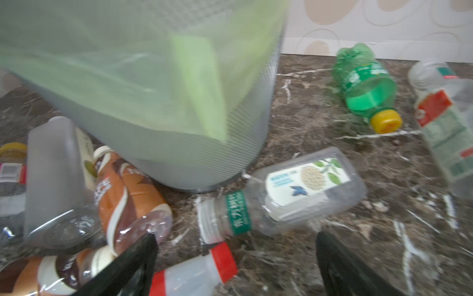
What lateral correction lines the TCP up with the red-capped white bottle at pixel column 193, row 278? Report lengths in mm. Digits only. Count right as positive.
-37
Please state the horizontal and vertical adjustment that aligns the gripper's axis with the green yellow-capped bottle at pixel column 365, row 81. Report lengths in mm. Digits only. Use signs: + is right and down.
[193, -58]
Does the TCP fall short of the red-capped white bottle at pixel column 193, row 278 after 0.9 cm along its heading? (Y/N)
Y
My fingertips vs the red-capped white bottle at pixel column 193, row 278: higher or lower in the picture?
higher
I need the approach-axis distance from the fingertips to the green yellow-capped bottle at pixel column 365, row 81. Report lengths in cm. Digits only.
19.3
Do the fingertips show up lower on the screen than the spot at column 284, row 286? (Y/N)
N
